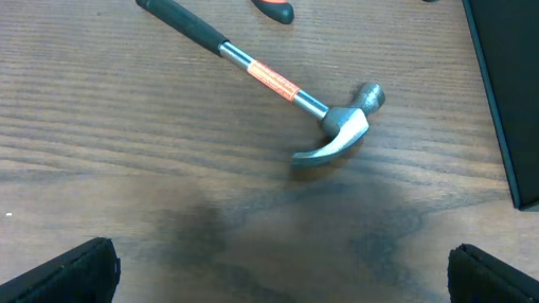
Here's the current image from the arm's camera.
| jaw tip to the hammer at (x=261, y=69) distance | 13.5 cm |
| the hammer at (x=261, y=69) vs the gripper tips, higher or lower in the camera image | higher |
